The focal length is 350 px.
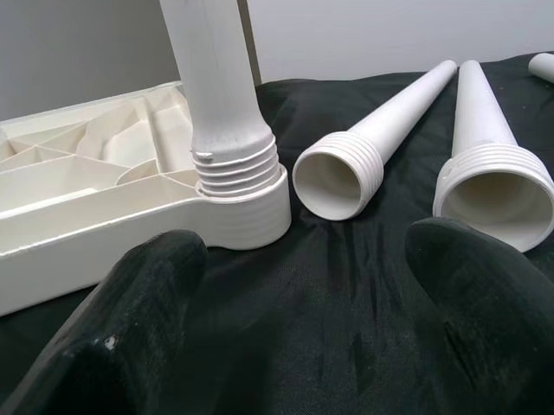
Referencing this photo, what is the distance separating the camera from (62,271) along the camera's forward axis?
17.0 centimetres

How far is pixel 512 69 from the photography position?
466mm

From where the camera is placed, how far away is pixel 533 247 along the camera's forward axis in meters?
0.154

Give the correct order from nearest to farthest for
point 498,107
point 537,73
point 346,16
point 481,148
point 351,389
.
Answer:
point 351,389
point 481,148
point 498,107
point 537,73
point 346,16

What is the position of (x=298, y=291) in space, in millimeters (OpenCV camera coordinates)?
(10, 43, 167)

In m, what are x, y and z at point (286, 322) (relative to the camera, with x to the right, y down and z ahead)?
(0.005, 0.052, 0.151)

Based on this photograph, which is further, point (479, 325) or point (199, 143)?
point (199, 143)

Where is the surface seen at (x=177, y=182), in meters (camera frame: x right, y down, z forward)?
(-0.058, -0.011, 0.210)

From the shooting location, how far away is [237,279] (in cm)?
18.3

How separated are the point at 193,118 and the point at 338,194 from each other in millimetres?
93

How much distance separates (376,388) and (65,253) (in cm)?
14.7

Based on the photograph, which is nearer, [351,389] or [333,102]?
[351,389]

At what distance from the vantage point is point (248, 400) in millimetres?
120

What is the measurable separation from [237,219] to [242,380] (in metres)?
0.079

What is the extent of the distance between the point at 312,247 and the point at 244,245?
38 mm

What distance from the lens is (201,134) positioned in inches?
6.78

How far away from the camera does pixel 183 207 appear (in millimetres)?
177

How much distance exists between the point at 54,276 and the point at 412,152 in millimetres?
246

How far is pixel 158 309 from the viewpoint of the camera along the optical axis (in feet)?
0.226

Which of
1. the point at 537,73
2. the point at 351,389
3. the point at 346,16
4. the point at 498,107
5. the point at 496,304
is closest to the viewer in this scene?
the point at 496,304

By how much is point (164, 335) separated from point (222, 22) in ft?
0.430

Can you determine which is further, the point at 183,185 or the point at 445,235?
the point at 183,185

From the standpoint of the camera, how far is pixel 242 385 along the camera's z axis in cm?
12.6
